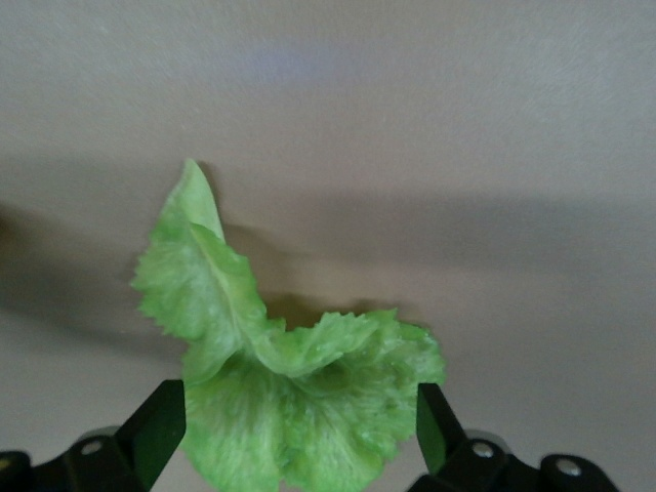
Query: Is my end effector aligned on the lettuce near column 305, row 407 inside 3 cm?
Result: Yep.
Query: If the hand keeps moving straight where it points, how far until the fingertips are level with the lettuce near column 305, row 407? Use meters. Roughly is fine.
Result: 0.02 m.
